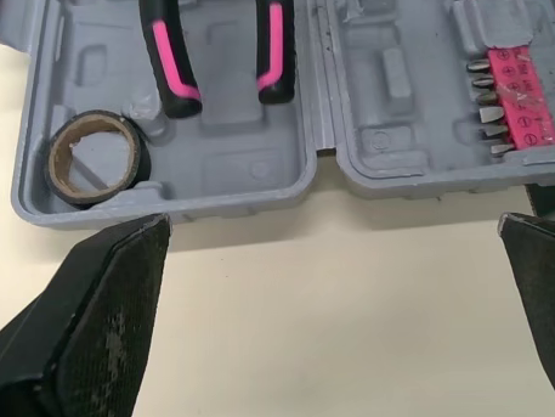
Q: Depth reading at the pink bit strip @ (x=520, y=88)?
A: roughly 18.4cm
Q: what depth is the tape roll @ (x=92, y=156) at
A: roughly 19.8cm
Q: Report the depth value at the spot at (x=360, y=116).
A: roughly 19.3cm
